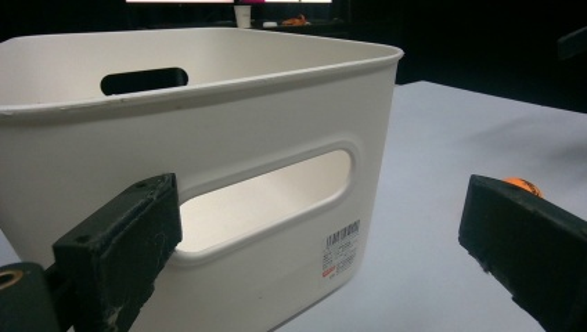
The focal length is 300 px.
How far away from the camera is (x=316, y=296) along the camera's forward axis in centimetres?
18.7

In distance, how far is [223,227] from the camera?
0.259m

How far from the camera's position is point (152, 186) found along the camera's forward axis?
3.06 inches

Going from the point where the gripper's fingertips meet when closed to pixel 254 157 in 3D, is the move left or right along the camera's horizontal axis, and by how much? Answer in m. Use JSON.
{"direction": "left", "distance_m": 0.025}

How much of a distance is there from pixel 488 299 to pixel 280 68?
8.77 inches

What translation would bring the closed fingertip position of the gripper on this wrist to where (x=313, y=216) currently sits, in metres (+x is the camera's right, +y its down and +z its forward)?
(0.000, 0.017, 0.036)

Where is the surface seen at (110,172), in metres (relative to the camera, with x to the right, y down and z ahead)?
(-0.054, 0.002, 0.088)

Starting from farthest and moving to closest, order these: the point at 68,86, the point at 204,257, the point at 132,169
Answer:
1. the point at 68,86
2. the point at 204,257
3. the point at 132,169

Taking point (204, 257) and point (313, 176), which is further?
point (313, 176)

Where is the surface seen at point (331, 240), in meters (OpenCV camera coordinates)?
(0.021, 0.041, 0.169)

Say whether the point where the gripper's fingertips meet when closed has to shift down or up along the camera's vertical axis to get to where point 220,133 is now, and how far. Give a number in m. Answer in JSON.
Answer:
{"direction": "up", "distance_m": 0.019}

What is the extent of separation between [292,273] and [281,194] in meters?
0.140

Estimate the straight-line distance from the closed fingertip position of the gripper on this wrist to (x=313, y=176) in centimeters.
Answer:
14.2

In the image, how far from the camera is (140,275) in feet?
0.211

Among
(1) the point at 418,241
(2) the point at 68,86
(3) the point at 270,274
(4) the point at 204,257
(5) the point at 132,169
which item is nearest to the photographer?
(5) the point at 132,169

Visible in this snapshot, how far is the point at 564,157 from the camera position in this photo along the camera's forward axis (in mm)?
365

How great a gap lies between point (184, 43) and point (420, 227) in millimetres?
293

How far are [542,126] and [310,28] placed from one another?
32.52 inches

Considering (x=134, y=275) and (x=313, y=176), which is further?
(x=313, y=176)

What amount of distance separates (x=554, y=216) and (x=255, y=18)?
1275 mm

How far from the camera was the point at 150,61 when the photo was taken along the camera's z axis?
30.2 cm

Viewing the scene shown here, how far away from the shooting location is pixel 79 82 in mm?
277

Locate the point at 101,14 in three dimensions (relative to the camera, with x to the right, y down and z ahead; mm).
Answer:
(-670, -531, 1040)

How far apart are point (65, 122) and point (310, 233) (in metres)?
0.112

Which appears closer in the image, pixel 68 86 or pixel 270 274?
pixel 270 274

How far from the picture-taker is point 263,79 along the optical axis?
0.337 feet

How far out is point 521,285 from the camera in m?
0.073
